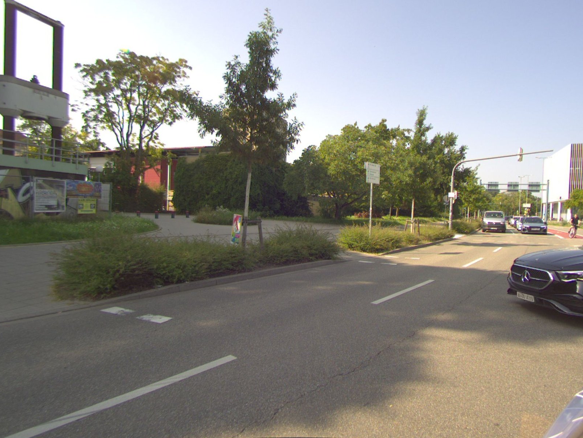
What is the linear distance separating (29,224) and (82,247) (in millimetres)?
7749

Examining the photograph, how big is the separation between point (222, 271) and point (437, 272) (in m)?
5.43

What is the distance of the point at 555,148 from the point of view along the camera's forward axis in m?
22.8

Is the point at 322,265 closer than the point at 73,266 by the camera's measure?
No

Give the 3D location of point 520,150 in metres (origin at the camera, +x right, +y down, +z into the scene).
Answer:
(15.52, -4.45, 24.17)

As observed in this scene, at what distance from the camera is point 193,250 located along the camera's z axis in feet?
24.5

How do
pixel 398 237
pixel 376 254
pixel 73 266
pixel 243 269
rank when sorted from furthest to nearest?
pixel 398 237
pixel 376 254
pixel 243 269
pixel 73 266

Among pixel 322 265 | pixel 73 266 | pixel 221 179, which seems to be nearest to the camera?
pixel 73 266

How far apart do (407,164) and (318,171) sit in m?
9.76

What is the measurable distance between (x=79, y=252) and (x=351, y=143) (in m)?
24.2

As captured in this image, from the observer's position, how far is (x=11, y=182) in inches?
535

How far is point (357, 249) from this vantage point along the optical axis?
45.5ft

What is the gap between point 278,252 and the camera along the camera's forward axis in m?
9.41

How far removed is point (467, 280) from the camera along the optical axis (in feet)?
26.7

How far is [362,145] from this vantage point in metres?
29.2

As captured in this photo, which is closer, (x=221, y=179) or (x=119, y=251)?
(x=119, y=251)

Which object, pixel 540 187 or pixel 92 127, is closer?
pixel 92 127

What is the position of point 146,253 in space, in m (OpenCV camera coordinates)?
(-2.63, 0.61, 6.61)

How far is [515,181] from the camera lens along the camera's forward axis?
64.9 m

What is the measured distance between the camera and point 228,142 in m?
8.56

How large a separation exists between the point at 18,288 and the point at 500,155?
88.0ft

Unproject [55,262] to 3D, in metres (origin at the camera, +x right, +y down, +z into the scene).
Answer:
(-3.77, 0.67, 5.87)

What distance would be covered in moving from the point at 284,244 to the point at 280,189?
27000 mm
